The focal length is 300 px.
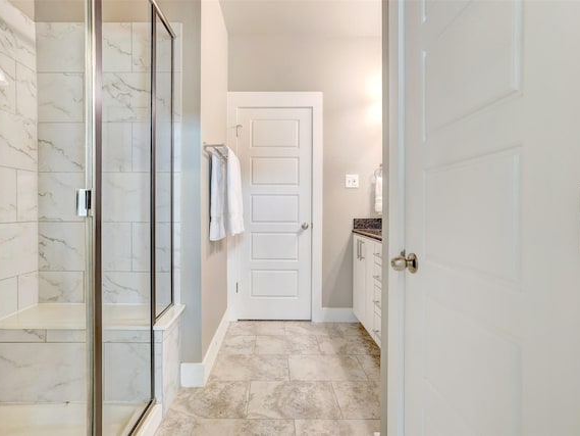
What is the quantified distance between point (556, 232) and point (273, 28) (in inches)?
112

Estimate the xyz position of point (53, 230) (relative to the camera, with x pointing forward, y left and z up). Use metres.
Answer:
(1.66, 1.33, -0.07)

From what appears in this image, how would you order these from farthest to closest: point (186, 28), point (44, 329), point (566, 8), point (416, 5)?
point (186, 28), point (44, 329), point (416, 5), point (566, 8)

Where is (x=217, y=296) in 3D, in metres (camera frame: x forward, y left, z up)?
(2.33, 0.57, -0.61)

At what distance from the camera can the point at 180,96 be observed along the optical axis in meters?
1.76

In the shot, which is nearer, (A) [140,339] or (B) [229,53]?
(A) [140,339]

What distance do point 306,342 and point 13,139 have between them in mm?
2291

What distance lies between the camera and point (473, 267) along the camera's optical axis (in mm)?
699

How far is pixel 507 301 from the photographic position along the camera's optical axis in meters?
0.60

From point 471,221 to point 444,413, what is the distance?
52cm

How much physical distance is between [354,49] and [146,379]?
304 cm

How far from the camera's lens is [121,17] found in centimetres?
160

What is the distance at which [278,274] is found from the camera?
9.49 ft

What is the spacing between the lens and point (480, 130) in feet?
2.18

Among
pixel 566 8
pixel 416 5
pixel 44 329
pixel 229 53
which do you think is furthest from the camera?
pixel 229 53

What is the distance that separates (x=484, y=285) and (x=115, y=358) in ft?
4.93

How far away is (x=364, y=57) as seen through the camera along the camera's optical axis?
2.84m

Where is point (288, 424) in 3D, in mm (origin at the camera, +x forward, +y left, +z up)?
(1478, 7, -1014)

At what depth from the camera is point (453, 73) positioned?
765 millimetres

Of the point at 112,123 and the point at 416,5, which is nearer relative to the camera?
the point at 416,5

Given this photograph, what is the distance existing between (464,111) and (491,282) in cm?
39

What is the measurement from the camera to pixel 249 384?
5.92 ft

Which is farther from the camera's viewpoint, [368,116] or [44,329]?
[368,116]
